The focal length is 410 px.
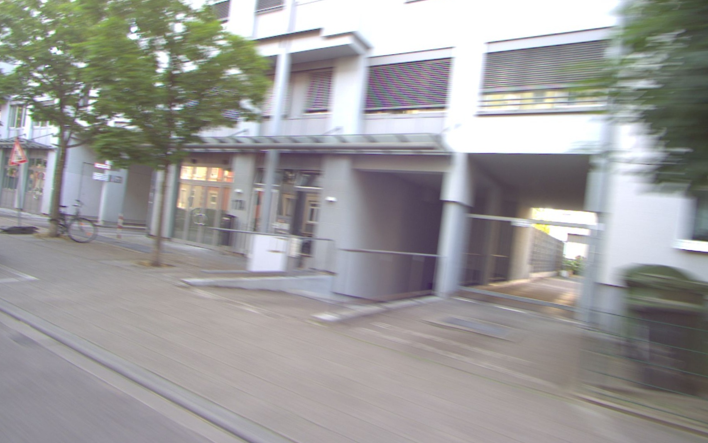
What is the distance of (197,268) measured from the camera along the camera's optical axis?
10.1 meters

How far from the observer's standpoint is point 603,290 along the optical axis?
831 centimetres

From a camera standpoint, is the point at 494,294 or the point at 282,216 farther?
the point at 282,216

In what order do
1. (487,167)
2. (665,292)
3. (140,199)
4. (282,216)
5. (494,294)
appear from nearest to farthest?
(665,292) → (487,167) → (494,294) → (282,216) → (140,199)

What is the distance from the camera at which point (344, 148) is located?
1044 cm

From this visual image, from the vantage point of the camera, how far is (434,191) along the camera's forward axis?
1619 centimetres

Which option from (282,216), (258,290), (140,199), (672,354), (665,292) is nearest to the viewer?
(672,354)

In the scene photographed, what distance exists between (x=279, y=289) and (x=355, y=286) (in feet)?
10.9

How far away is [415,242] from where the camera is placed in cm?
1600

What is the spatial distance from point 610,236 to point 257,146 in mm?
9290

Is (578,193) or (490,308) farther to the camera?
(578,193)

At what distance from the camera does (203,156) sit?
52.1ft

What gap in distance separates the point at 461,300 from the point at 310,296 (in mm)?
3922

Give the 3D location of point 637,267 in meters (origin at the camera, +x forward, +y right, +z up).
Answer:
(6.61, 4.69, -0.73)

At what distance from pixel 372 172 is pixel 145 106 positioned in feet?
20.1

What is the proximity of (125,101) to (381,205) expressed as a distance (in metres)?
7.87

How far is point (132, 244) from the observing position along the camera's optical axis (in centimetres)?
1371

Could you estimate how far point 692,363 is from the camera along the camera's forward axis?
167 inches

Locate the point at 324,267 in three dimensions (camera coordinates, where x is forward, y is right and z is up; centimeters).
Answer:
(1185, -84, -129)

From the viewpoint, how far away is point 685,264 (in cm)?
751

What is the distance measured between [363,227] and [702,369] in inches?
356

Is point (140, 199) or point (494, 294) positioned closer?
point (494, 294)

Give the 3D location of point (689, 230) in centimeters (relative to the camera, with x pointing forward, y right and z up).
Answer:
(794, 668, -17)
